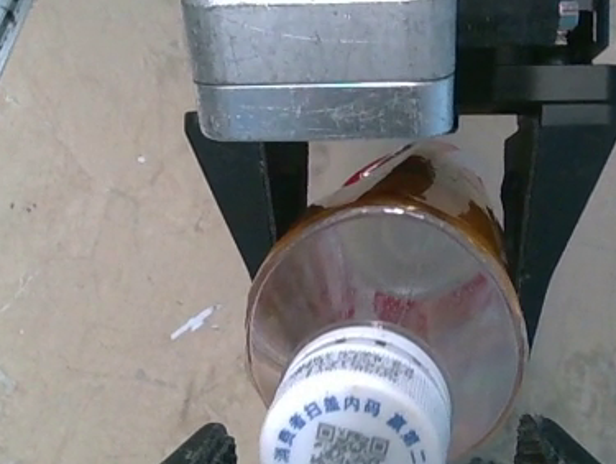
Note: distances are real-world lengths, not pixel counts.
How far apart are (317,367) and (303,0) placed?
2.14 inches

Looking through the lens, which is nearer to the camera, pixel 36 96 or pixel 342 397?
pixel 342 397

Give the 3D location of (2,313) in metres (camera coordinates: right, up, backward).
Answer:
(-0.170, -0.045, -0.375)

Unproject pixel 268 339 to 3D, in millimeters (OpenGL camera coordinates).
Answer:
(-9, -24, -146)

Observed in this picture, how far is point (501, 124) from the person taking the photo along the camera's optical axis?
57.5 centimetres

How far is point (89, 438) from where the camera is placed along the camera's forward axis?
37.7 cm

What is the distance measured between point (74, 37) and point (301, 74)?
38.2 centimetres

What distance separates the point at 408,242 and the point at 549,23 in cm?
5.5

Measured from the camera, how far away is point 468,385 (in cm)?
13.9

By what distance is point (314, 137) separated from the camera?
0.331ft

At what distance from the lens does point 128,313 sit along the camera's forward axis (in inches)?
15.85

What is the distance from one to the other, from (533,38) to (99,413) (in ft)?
1.15

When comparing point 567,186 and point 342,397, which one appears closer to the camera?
point 342,397

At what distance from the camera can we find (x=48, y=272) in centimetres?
39.0

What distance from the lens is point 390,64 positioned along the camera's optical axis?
9.4cm

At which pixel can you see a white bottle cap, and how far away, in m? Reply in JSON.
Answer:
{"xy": [355, 459], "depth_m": 0.099}

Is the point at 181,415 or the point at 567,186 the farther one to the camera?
the point at 181,415

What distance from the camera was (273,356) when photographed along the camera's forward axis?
0.476 ft
